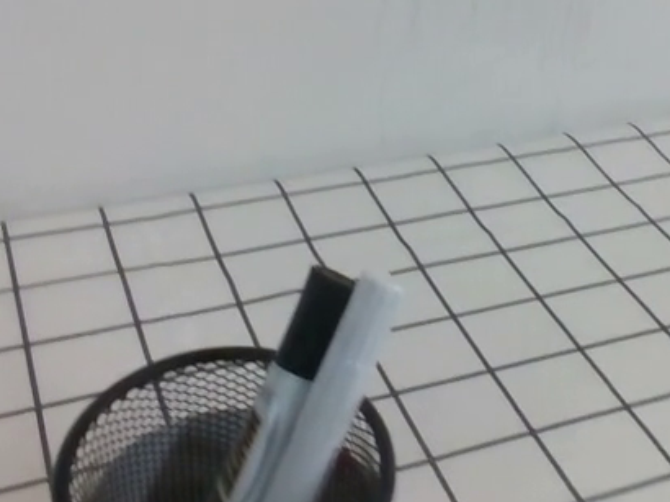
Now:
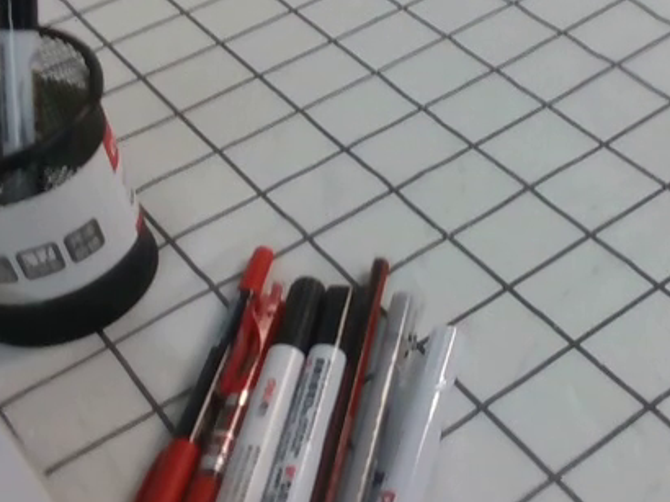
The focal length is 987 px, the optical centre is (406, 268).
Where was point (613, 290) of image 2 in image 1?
out of view
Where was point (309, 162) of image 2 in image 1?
out of view
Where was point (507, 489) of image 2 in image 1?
out of view
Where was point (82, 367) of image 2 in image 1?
out of view
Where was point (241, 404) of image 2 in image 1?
out of view
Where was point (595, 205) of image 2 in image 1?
out of view
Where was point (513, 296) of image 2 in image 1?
out of view
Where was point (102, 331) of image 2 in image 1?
out of view
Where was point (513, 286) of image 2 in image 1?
out of view
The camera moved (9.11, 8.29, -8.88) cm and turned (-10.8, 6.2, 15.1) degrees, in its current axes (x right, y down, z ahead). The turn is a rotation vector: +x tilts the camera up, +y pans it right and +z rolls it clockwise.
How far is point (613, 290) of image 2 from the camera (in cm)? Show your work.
Same point in image 1: out of view, so can't triangulate
Depth ≈ 41.1 cm
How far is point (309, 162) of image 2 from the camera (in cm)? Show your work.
Same point in image 1: out of view, so can't triangulate
Depth ≈ 47.9 cm
